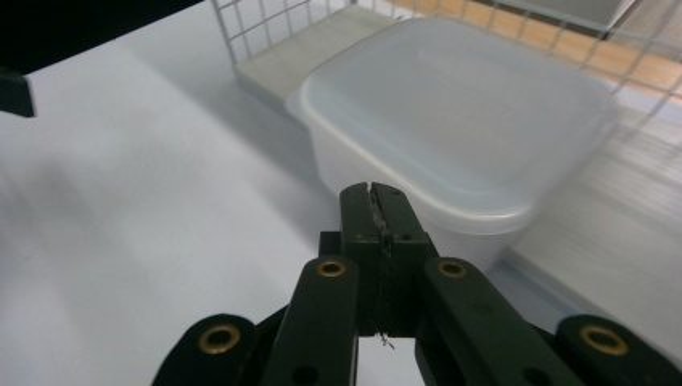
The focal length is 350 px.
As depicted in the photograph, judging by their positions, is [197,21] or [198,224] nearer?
[198,224]

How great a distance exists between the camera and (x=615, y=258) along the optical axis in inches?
6.97

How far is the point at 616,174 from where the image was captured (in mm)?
209

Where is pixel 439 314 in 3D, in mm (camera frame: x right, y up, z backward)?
(18, -22, -64)

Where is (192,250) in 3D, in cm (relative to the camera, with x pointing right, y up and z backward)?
(-9.1, -3.5, -21.4)

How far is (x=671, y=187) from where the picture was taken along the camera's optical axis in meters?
0.201

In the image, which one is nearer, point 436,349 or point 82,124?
point 436,349

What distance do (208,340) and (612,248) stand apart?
204 mm

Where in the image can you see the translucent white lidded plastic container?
(457,121)

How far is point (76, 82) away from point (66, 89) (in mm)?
11

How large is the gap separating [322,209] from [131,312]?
0.402 feet

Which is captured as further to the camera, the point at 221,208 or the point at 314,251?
the point at 221,208

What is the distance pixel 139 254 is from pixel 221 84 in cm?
17.1

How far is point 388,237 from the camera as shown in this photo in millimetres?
81

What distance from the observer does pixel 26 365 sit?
0.178m

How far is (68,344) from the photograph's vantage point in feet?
0.602

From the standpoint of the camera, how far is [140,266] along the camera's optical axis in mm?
209

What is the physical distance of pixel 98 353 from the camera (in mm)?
180
